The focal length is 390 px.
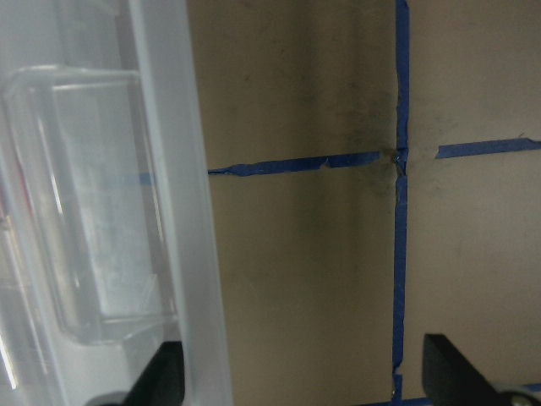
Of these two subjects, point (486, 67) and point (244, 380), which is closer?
point (486, 67)

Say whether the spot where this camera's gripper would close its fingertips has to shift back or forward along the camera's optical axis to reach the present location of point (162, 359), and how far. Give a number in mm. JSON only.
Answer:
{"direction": "back", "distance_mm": 33}

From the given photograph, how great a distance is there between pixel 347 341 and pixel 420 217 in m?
0.127

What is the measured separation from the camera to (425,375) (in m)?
0.144

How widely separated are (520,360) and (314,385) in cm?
19.7

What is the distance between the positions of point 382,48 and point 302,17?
0.204ft

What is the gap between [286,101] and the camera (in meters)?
0.288

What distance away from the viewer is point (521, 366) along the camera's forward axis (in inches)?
14.49

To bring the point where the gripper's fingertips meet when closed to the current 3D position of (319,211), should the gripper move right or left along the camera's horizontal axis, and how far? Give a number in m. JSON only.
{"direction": "right", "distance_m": 0.025}

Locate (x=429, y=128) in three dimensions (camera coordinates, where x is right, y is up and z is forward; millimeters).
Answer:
(119, 55, 300)

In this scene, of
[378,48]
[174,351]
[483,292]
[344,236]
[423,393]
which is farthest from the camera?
[423,393]

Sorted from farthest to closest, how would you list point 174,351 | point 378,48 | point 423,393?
1. point 423,393
2. point 378,48
3. point 174,351

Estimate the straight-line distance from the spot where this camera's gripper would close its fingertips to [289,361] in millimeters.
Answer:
208

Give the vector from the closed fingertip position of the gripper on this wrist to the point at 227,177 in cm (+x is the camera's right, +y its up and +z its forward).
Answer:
(-4.8, 7.8, 14.1)

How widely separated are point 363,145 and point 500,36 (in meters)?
0.126

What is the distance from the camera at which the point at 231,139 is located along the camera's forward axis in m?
0.293

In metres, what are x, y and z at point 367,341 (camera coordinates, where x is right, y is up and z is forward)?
(0.082, -0.126, 0.349)

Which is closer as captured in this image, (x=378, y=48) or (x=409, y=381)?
(x=378, y=48)

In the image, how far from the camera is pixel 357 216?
1.036 feet

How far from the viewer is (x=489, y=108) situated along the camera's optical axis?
29.9cm

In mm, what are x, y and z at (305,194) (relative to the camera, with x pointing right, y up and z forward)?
(24, 5, 308)

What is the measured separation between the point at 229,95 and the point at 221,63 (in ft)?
0.075

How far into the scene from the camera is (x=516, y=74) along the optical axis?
0.962ft

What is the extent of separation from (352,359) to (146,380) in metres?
0.277

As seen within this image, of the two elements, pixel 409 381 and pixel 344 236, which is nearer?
pixel 344 236

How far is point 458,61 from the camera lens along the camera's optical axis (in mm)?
288

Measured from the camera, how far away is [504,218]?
32.5cm
